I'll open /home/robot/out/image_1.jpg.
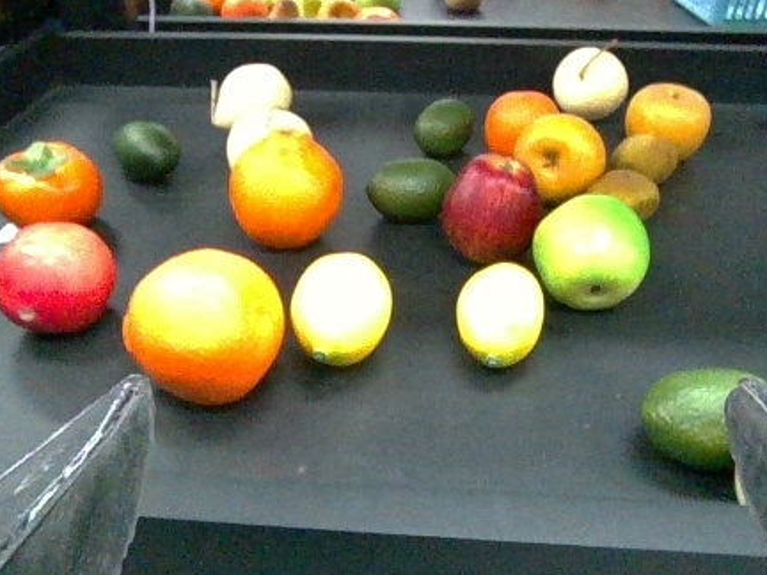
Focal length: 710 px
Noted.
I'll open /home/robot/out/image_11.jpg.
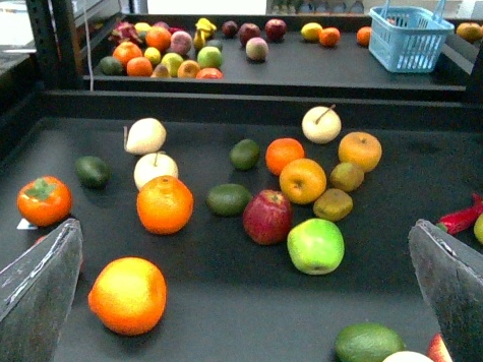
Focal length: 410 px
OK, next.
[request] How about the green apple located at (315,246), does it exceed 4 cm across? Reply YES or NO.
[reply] YES
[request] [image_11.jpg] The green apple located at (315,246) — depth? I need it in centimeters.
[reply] Depth: 58.8 cm.
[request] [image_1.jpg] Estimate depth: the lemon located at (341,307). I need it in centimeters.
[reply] It's 47.1 cm away.
